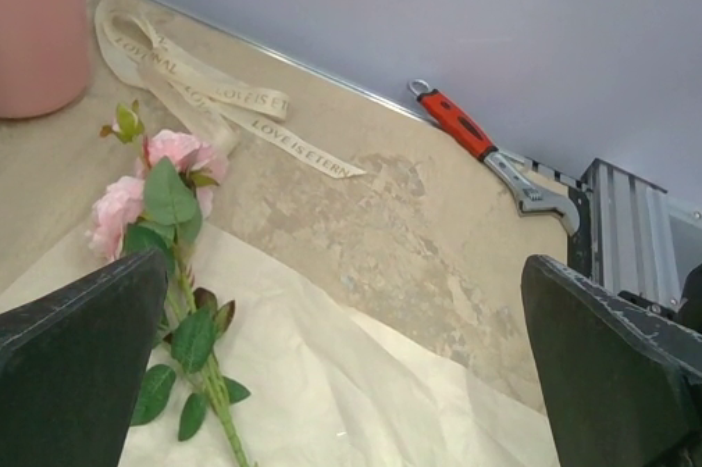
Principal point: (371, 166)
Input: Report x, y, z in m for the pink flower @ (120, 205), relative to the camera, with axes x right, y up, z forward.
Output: [-0.178, -0.027, 0.422]
